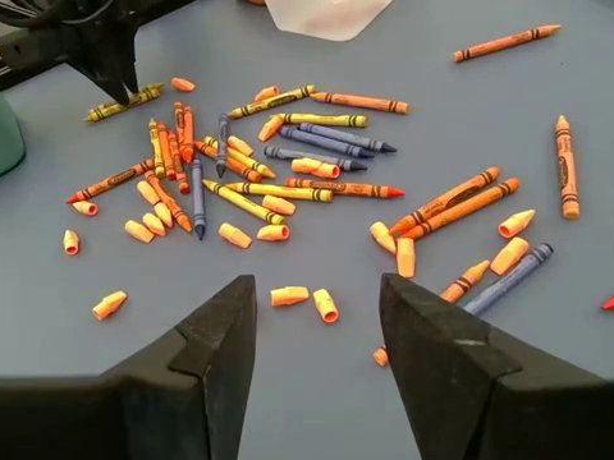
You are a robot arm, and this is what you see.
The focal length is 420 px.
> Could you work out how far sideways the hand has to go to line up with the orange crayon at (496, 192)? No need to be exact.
Right: 13 centimeters.
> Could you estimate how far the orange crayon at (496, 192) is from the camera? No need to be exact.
28 centimeters.
